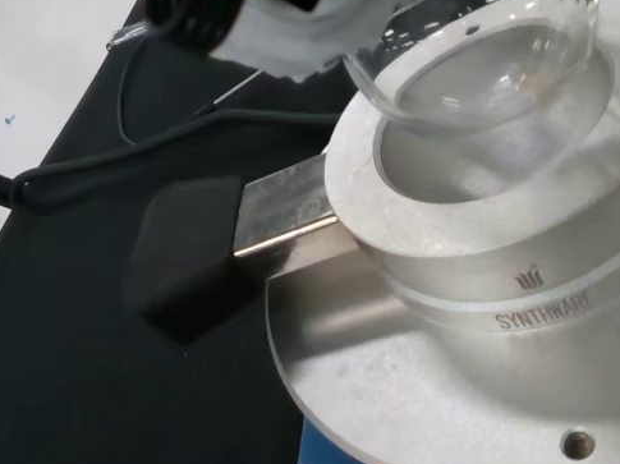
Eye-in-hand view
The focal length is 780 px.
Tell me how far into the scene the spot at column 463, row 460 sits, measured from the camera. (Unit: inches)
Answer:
6 in
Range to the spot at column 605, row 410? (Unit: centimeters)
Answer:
14 cm
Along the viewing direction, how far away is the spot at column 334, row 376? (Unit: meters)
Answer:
0.18 m
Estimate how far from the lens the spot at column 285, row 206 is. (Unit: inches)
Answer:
7 in
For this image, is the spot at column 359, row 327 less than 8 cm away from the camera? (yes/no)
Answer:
no
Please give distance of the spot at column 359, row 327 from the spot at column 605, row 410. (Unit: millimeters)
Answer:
60 mm
